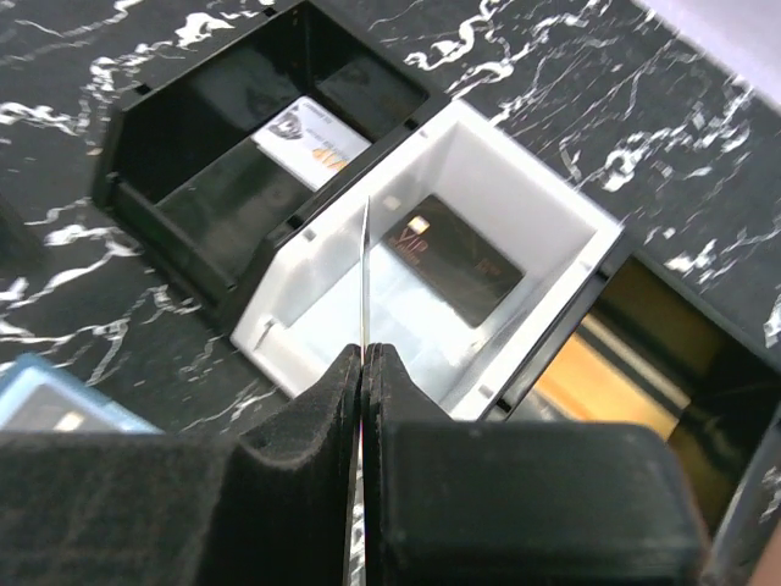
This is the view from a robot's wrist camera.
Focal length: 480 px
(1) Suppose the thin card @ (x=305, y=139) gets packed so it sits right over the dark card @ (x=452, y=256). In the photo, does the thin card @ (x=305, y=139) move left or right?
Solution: right
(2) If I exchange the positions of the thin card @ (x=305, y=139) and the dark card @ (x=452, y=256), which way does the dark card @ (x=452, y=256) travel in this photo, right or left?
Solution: left
